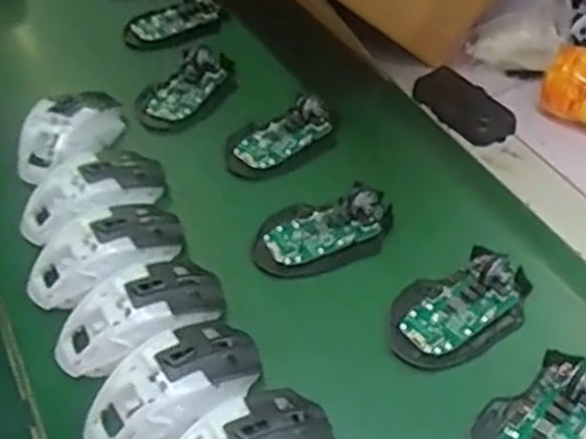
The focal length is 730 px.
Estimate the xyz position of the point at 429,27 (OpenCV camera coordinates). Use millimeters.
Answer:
(134, -190, 703)

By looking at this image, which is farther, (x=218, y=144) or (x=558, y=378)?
(x=218, y=144)

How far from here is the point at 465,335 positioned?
51.0 cm

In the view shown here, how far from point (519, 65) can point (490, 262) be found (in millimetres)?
278

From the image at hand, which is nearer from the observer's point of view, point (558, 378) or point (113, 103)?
point (558, 378)

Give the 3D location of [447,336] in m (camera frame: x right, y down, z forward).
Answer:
(0.110, 0.084, 0.510)

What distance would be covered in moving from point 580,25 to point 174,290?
50.7 cm

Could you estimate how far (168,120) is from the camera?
692mm

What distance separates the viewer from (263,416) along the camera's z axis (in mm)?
450

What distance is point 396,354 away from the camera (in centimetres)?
50.6

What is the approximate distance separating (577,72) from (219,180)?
1.097ft

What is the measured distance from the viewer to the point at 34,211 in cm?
60.7

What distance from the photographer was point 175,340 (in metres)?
0.498

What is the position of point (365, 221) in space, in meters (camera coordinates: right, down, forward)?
(0.059, 0.002, 0.587)

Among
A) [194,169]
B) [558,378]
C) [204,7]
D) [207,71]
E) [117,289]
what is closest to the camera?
[558,378]

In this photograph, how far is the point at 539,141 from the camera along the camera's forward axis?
0.652 meters

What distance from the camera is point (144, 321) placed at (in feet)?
1.678

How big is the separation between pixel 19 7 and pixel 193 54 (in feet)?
0.885

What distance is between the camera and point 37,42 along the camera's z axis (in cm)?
90.7

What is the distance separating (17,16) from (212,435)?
640mm

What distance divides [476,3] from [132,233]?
40.0 cm

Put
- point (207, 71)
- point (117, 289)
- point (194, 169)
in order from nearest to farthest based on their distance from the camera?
1. point (117, 289)
2. point (194, 169)
3. point (207, 71)

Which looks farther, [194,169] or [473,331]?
[194,169]
